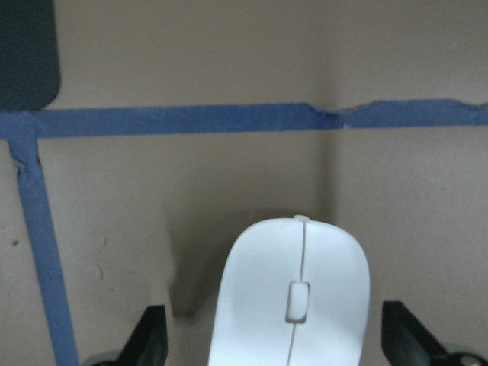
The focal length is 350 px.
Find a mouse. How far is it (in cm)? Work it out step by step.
Position in the image: (293, 300)
Edge pixels: (219, 290), (369, 290)
Apparent size = 369 − 219 = 150 px
Physical size ≈ 5.4 cm
Distance = focal length × physical size / apparent size = 350 × 5.4 / 150 = 12.6 cm
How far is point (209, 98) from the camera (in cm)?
12.4
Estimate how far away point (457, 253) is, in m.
0.147
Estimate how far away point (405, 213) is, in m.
0.140
